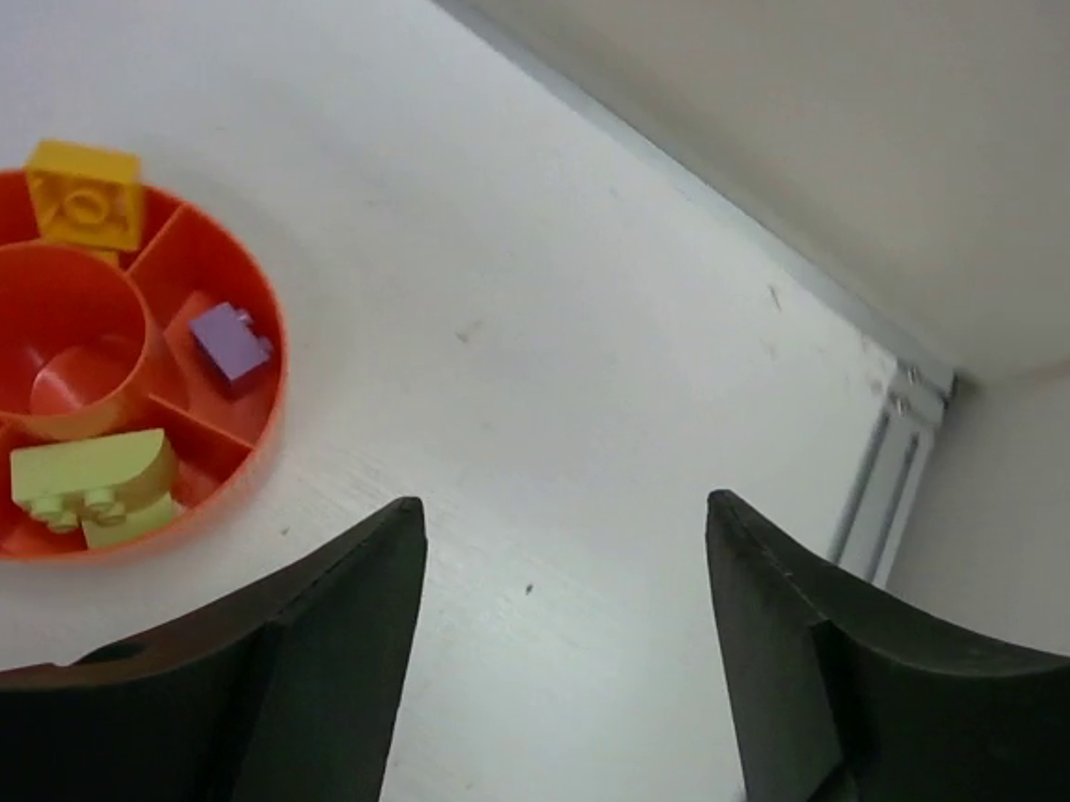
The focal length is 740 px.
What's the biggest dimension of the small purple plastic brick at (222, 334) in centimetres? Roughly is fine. 3
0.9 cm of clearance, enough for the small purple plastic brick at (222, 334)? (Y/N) N
